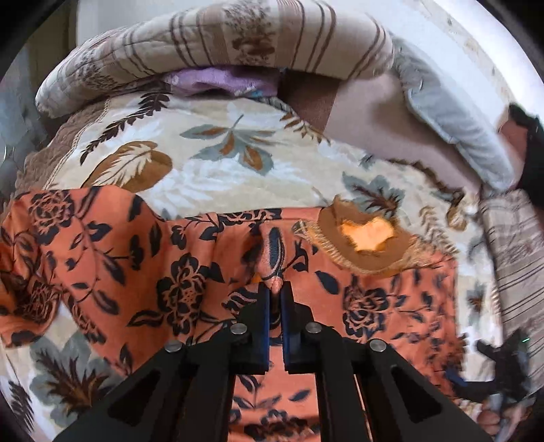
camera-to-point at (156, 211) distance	20.6 cm
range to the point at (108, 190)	13.0 cm
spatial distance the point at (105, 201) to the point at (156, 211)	7.9 cm
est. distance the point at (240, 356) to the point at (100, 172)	29.9 cm
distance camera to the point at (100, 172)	21.0 cm
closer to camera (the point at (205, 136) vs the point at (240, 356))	The point at (240, 356)
